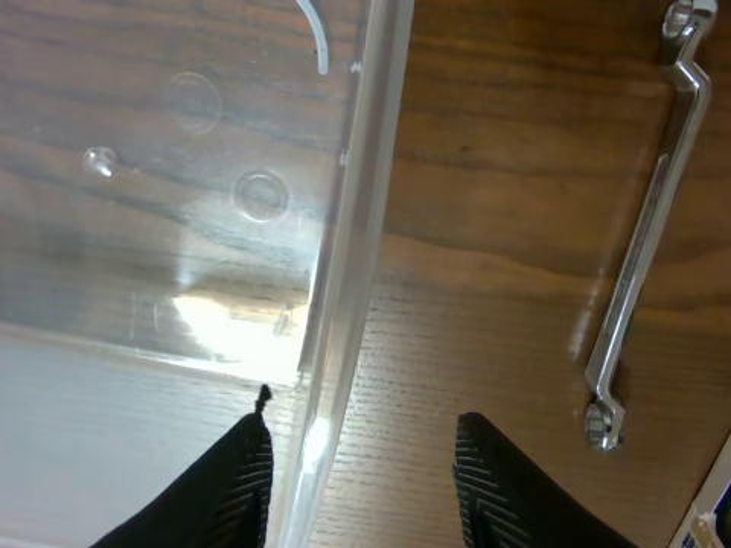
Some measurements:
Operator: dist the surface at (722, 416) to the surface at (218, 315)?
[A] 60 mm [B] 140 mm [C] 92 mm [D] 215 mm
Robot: D
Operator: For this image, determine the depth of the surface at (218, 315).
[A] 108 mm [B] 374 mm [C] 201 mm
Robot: C
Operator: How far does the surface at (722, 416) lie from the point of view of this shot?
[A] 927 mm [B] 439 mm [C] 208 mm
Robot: C
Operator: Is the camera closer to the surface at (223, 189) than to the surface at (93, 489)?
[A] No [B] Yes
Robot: B
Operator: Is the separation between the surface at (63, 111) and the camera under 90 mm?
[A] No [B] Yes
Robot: A
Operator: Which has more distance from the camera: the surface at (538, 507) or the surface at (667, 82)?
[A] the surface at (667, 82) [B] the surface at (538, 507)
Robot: A
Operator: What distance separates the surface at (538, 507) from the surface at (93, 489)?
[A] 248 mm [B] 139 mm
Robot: A
